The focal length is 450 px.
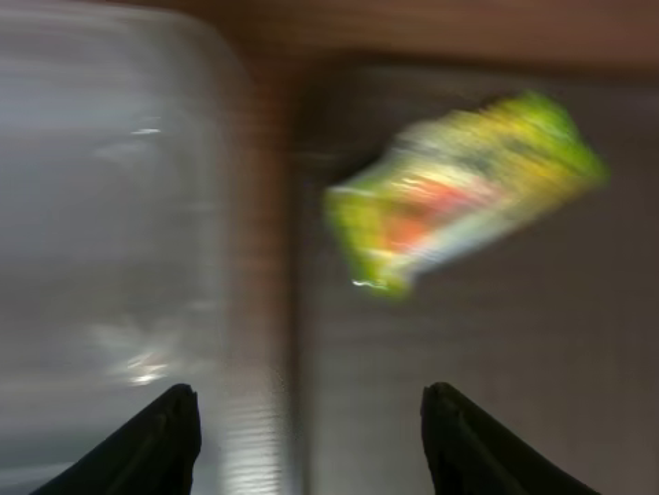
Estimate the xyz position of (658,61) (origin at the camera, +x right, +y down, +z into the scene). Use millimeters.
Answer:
(194, -110, 272)

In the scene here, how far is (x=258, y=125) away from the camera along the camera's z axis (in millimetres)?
212

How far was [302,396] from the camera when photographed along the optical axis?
0.224 metres

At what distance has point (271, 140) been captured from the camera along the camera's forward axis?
21.4 cm

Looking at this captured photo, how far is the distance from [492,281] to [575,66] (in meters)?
0.131

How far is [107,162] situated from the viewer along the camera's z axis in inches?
7.67

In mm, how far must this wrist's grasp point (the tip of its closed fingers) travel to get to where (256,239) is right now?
130

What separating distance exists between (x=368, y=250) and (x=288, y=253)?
0.039m

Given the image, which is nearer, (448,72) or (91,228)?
(91,228)

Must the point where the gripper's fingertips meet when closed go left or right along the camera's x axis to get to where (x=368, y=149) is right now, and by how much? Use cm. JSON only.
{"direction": "right", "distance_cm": 2.5}

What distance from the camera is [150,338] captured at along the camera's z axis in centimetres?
20.3

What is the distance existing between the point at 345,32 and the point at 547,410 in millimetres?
237

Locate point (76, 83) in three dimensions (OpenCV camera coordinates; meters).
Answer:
(-0.112, -0.073, 0.191)

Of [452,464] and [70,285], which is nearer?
[452,464]

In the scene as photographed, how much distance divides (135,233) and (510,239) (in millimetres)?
195

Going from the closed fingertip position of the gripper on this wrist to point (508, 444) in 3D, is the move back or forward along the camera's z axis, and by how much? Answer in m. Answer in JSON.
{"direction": "back", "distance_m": 0.028}

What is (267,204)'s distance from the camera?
21.6 centimetres

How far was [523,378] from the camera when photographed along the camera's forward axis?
258 millimetres

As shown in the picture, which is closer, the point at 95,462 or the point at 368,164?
the point at 95,462

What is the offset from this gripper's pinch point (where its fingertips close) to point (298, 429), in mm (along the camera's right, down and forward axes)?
(-10, 58, 129)

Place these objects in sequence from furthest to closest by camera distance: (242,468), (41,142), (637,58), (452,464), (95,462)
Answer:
1. (637,58)
2. (242,468)
3. (41,142)
4. (452,464)
5. (95,462)

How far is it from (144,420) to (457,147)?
206 millimetres

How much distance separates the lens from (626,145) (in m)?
0.269

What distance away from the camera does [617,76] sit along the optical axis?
0.265 m

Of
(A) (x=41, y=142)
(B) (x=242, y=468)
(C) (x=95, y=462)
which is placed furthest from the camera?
(B) (x=242, y=468)

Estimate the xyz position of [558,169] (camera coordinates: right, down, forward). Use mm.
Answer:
(125, -43, 251)

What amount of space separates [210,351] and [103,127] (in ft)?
0.373
